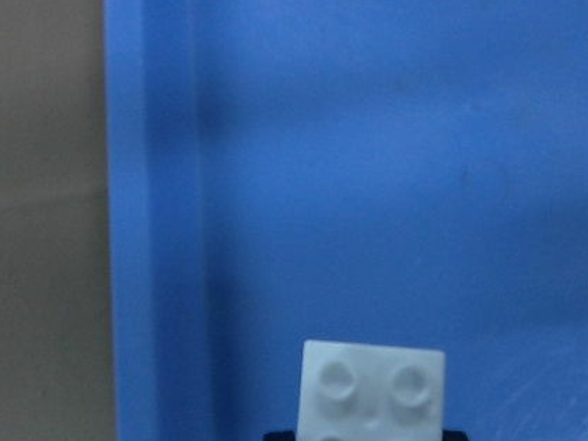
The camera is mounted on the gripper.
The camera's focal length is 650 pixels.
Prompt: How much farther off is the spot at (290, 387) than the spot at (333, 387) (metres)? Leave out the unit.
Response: 0.087

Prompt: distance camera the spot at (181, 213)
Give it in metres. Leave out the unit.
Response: 0.245

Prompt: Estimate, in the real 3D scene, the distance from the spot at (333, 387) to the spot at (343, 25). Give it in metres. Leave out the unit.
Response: 0.157

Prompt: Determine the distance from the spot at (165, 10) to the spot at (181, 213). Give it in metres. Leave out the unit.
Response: 0.084

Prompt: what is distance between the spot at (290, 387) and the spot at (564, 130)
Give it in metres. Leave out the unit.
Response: 0.138

